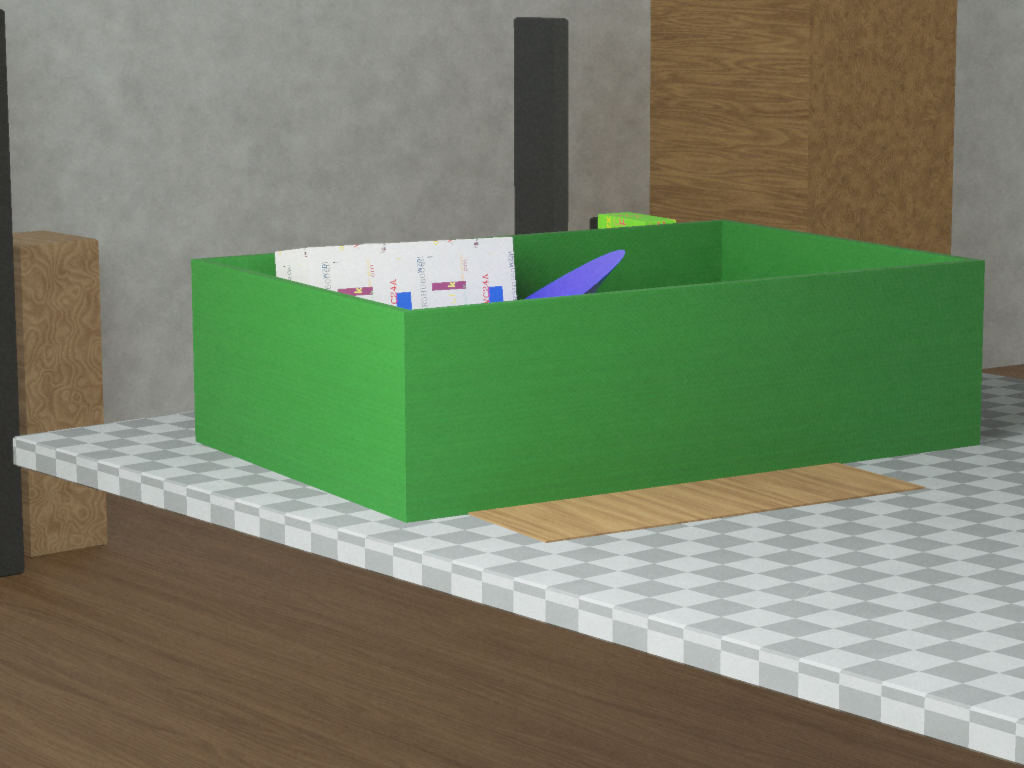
the box at (409, 271) → pixel (610, 285) length ... 0.30m
pixel (786, 423) z distance from camera ... 2.32m
depth to the box at (409, 271) ... 2.44m
pixel (379, 75) or pixel (610, 285) in front ... pixel (610, 285)
range to pixel (880, 346) ... 2.36m
pixel (444, 406) depth (from camera) ... 2.14m
